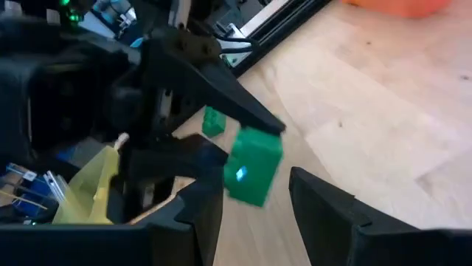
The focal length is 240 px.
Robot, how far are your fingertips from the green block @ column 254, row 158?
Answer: 0.008 m
